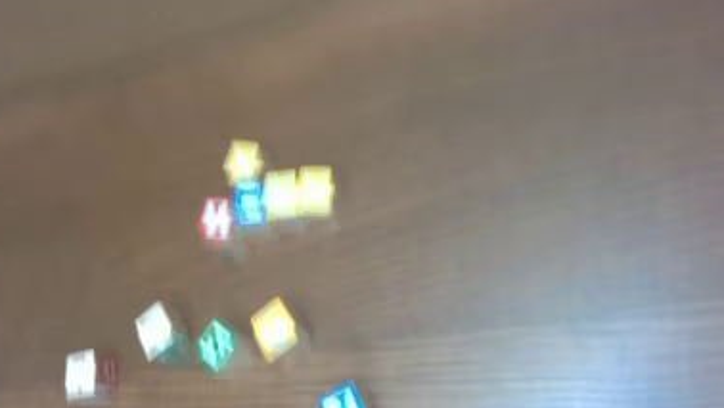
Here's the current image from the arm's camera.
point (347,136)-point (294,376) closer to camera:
point (294,376)
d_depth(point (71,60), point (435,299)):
26 centimeters
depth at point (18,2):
65 centimeters
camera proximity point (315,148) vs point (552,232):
point (552,232)
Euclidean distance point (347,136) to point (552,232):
20 centimeters
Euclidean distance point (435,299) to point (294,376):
13 centimeters
